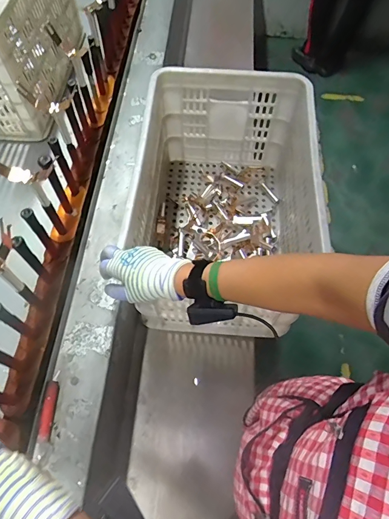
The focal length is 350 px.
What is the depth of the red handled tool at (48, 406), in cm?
56.1
